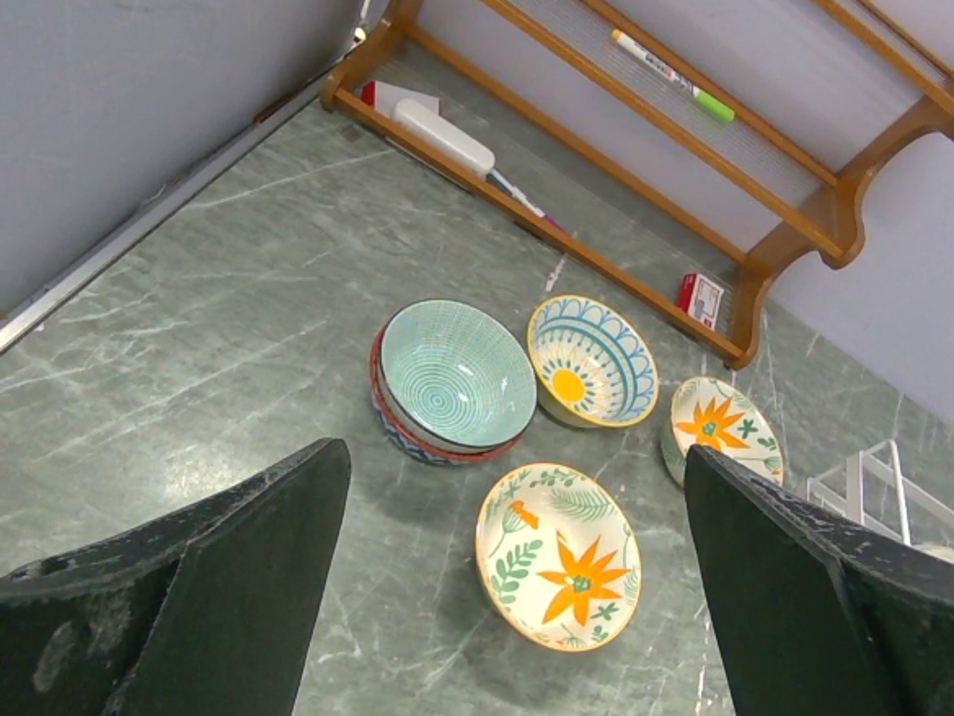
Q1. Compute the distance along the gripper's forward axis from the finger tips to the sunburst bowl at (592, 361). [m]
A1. 0.293 m

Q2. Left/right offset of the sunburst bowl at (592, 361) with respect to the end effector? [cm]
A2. Right by 5.9 cm

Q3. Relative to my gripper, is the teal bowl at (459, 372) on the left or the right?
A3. Left

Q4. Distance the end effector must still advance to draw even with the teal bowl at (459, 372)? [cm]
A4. 21.1 cm

